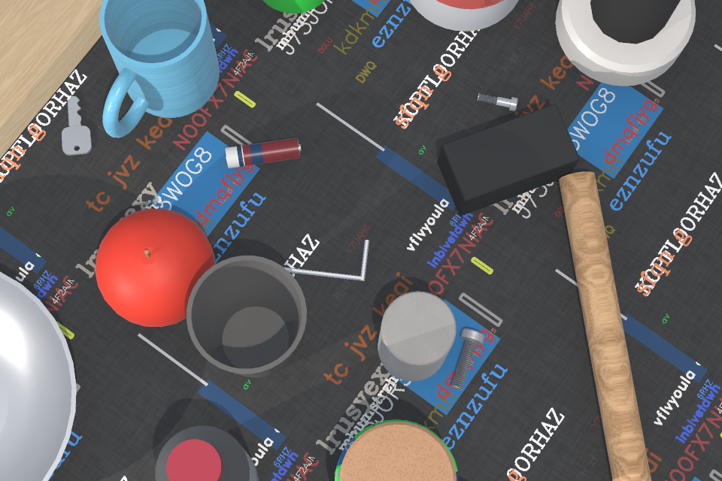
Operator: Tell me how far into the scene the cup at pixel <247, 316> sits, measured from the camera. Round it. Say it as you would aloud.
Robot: Ninety-three centimetres
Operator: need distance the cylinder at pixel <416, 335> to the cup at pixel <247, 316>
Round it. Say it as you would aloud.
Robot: Thirteen centimetres
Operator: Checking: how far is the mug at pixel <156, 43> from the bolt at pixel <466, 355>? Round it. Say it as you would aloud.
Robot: Thirty-one centimetres
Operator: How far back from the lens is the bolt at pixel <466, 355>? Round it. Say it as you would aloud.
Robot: Ninety-two centimetres
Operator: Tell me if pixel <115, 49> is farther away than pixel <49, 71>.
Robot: No
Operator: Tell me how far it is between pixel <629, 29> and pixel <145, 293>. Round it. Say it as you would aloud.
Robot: Thirty-six centimetres
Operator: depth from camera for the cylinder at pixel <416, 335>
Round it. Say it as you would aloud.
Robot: Eighty-five centimetres
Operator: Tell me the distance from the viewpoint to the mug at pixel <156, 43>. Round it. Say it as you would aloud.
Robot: Ninety-seven centimetres
